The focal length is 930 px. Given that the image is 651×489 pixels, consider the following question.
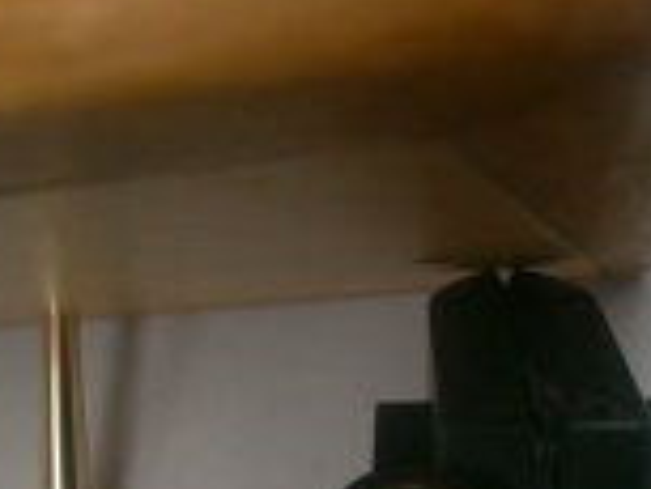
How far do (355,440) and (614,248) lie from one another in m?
0.059

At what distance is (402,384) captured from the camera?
0.455ft

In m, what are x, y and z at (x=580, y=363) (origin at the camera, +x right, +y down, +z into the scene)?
(0.023, 0.011, 0.081)

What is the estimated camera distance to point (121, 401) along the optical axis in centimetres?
15.5

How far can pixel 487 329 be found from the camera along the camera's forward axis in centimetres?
8.9

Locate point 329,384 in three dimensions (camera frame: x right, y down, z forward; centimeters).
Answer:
(0.1, 2.2, 14.4)

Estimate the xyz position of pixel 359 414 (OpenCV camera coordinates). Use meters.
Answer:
(0.006, 0.026, 0.140)

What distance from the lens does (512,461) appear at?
7.2 centimetres

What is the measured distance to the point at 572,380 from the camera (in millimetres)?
77

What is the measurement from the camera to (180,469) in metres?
0.145

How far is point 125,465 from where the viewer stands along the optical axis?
0.488 feet

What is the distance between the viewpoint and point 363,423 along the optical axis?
13.8 centimetres

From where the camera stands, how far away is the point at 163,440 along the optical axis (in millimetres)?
149
